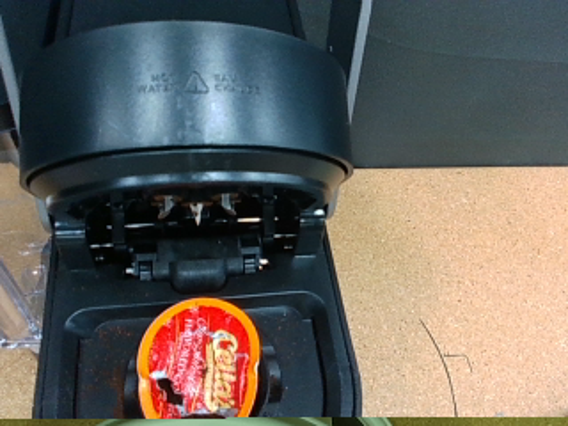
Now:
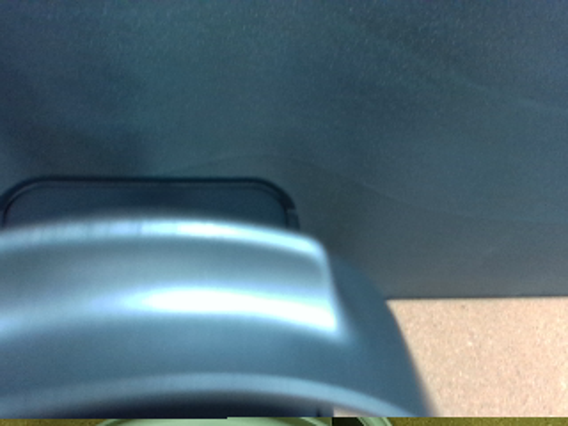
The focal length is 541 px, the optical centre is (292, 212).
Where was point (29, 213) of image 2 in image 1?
out of view
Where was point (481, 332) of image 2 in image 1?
[476, 192]
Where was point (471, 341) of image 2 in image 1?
[466, 199]
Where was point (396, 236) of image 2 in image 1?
[391, 85]
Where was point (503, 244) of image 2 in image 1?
[485, 89]
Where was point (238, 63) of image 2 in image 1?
out of view
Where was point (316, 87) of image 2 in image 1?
out of view
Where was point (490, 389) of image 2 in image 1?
[483, 235]
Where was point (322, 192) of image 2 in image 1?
[323, 41]
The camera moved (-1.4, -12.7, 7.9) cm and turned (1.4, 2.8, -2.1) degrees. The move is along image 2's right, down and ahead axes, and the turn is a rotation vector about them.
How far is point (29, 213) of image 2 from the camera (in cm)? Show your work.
In image 1: out of view, so can't triangulate
Estimated depth ≈ 20.8 cm
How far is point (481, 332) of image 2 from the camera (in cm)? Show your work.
In image 1: (476, 192)
Lens distortion: small
Without the rotation = (476, 192) rotated by (-1.4, -2.8, 2.1) degrees = (447, 212)
Shift in y = 212 - 332 = -120 px
Pixels from centre = 212 - 212 = 0 px
Depth = (focal length × move down - pixels from centre × move ahead) / shift = (541 × (-12.7) - 0 × 7.9) / (-120) = (-6870.7 - 0) / (-120) = -6870.7 / (-120) = 57.3 cm
